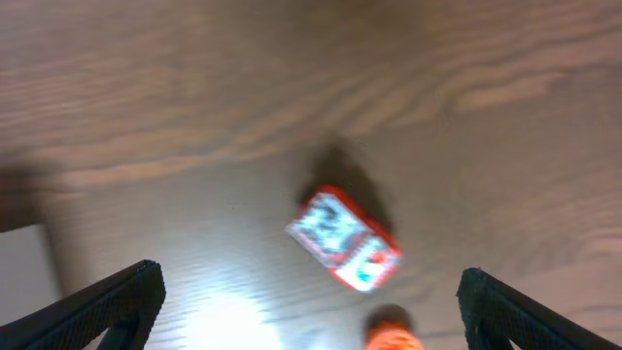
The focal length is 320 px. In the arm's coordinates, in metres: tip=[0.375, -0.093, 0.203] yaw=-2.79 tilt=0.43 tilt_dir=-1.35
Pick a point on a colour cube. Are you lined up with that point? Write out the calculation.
Colour cube: pixel (333, 228)
Going straight down, the gripper lands at: (297, 219)
Gap right in the picture ≈ 0.028 m
Gap up in the picture ≈ -0.007 m
Picture right, in the arm's axes = (cos(yaw), sin(yaw)) = (cos(-2.79), sin(-2.79)) = (-0.939, -0.344)
Picture up, in the arm's axes = (-sin(yaw), cos(yaw)) = (0.344, -0.939)
Move = gap right × picture right + gap up × picture up = 0.028 × (-0.939, -0.344) + (-0.007) × (0.344, -0.939) = (-0.029, -0.003) m
New position = tip + move = (0.375, -0.093) + (-0.029, -0.003) = (0.346, -0.096) m
Distance to move = √((-0.029)² + (-0.003)²) = 0.029 m
Lined up (within 0.02 m)? 0.029 ≥ 0.02, so no
